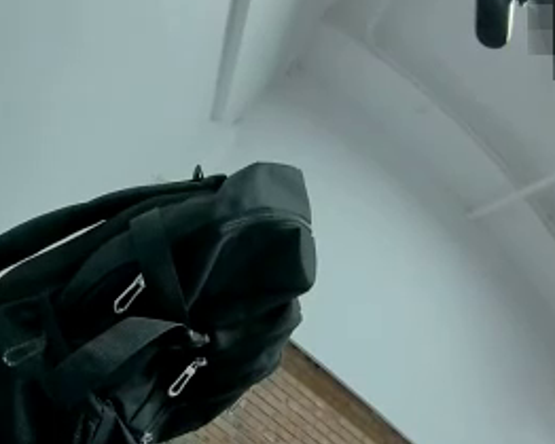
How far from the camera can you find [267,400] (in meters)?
1.682

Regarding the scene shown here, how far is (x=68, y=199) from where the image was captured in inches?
38.13

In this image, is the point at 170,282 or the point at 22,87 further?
the point at 22,87

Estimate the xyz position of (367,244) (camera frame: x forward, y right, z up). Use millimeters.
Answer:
(2153, 578, -131)

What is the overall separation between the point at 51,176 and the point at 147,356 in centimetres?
84.5

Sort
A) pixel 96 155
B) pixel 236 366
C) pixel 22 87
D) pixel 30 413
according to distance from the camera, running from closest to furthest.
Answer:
1. pixel 30 413
2. pixel 236 366
3. pixel 22 87
4. pixel 96 155

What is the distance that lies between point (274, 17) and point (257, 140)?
2.588 ft

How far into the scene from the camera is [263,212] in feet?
0.877

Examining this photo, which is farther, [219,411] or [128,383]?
[219,411]

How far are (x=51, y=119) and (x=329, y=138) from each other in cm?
191.0

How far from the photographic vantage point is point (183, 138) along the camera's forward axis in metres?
1.649

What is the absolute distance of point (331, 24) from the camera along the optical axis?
2168 millimetres

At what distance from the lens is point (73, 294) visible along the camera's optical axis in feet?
0.629

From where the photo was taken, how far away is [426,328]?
2104 millimetres

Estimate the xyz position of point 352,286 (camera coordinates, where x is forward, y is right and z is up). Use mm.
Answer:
(2023, 470, -382)

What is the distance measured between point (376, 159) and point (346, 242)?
700 millimetres

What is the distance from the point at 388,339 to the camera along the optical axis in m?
1.990

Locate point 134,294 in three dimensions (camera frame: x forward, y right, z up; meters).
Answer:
(0.205, -0.099, -0.050)

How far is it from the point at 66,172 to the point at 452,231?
8.227 ft

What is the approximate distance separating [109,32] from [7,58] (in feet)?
1.006

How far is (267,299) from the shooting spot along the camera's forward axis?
0.987ft

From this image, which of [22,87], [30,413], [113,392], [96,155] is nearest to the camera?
[30,413]
